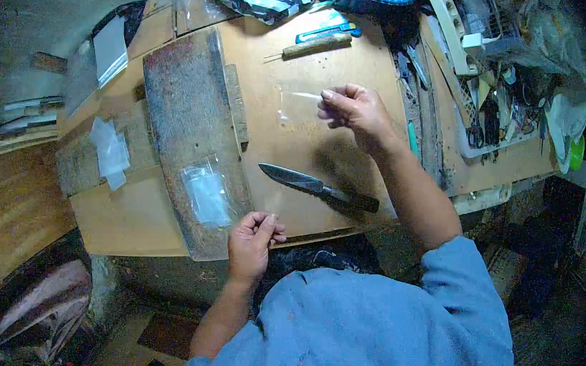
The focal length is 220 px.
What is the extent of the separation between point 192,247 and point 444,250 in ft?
1.628

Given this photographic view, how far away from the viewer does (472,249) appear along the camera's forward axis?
0.247m

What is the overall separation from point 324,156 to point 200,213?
0.893 ft

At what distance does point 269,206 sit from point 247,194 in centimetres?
6.3

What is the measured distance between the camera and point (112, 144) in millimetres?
391

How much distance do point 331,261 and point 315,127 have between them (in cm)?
27.2

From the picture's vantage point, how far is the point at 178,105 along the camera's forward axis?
0.365 m

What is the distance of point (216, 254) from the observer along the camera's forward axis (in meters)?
0.451

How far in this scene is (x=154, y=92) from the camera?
14.01 inches

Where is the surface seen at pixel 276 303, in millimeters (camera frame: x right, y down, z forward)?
(-24, 192, 314)

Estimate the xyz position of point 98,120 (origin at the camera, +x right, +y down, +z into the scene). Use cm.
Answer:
(-50.3, -16.7, 39.0)

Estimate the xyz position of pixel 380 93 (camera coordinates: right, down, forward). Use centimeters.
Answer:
(18.4, -18.5, 40.9)

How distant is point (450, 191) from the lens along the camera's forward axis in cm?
44.0

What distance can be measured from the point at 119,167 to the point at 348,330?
56.1 centimetres

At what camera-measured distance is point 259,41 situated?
39.6 centimetres

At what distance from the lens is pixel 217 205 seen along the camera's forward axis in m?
0.412

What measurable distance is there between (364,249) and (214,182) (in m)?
0.323

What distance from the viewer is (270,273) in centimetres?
45.9
